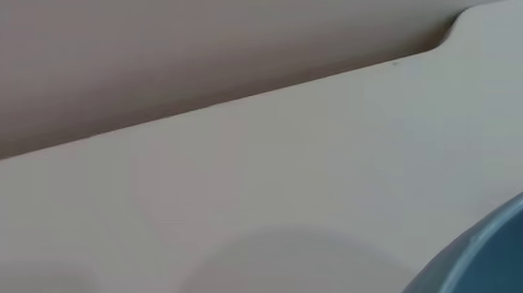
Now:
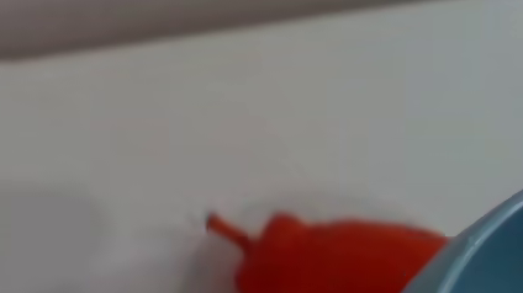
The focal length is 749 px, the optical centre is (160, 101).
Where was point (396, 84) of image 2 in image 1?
[311, 158]
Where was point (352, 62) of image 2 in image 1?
[265, 140]
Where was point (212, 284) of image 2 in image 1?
out of view
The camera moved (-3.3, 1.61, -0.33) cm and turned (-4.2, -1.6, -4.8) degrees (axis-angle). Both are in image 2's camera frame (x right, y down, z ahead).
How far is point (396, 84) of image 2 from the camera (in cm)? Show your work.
Match in image 1: (311, 158)
Lens distortion: small
With the camera's turn undone = (311, 158) rotated by (4.2, 1.6, 4.8) degrees = (329, 117)
Disparity in x = 329 − 396 = -67 px
Pixels from centre = 329 − 160 = 169 px
Depth = (focal length × move right − pixels from centre × move ahead) ÷ disparity = (749 × (-3.3) − 169 × (-0.33)) ÷ (-67) = (-2471.7 − (-55.77)) ÷ (-67) = -2415.93 ÷ (-67) = 36.1 cm
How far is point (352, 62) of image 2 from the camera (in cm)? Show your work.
Match in image 1: (265, 140)
Lens distortion: small
With the camera's turn undone = (265, 140) rotated by (4.2, 1.6, 4.8) degrees = (285, 95)
Disparity in x = 285 − 352 = -67 px
Pixels from centre = 285 − 160 = 125 px
Depth = (focal length × move right − pixels from centre × move ahead) ÷ disparity = (749 × (-3.3) − 125 × (-0.33)) ÷ (-67) = (-2471.7 − (-41.25)) ÷ (-67) = -2430.45 ÷ (-67) = 36.3 cm
